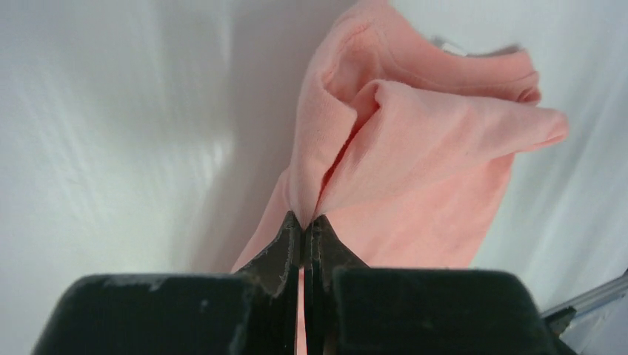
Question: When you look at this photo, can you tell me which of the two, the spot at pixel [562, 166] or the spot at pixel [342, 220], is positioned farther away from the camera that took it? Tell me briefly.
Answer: Probably the spot at pixel [562, 166].

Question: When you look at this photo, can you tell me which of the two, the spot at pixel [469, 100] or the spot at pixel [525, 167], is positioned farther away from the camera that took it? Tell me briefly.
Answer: Probably the spot at pixel [525, 167].

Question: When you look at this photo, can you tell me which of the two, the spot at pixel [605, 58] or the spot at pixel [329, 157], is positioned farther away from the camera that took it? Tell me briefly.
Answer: Probably the spot at pixel [605, 58].

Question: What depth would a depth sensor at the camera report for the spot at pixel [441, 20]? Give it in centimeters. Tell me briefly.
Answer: Depth: 19.6 cm.

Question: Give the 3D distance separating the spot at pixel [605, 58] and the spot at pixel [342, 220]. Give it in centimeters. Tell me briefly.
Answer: Close to 28.0 cm.

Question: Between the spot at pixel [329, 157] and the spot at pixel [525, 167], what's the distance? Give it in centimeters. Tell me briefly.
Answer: About 25.7 cm, straight-line.

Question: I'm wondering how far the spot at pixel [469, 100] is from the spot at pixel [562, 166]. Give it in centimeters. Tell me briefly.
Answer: approx 21.9 cm

